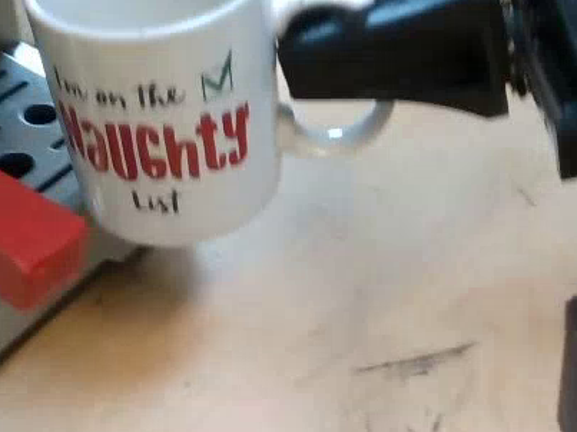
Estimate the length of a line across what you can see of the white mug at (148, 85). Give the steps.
Physical span ≈ 8.6 cm
Opposite edges: (68, 141), (271, 2)
Apparent span = √((271 - 68)² + (141 - 2)²) = 246 px
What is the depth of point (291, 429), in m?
0.388
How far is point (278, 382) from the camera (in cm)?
40.7
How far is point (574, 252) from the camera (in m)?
0.500
